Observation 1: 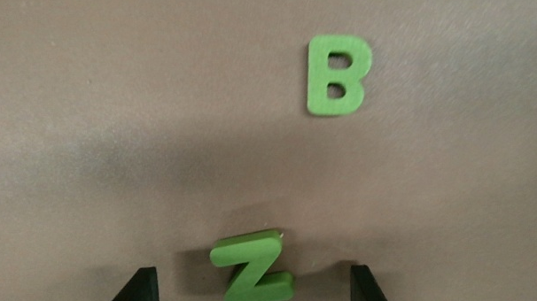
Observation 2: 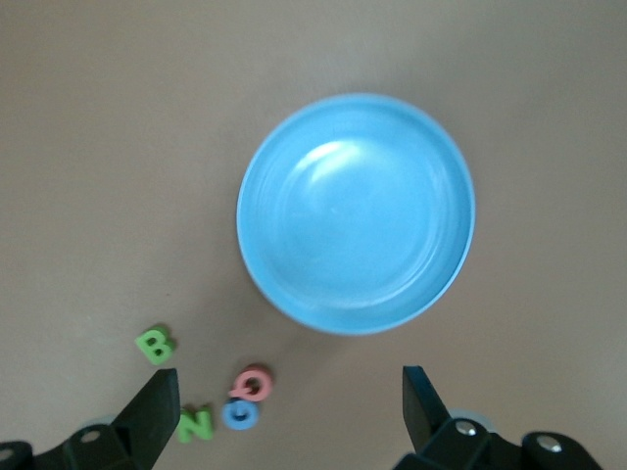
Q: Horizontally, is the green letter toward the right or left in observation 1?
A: right
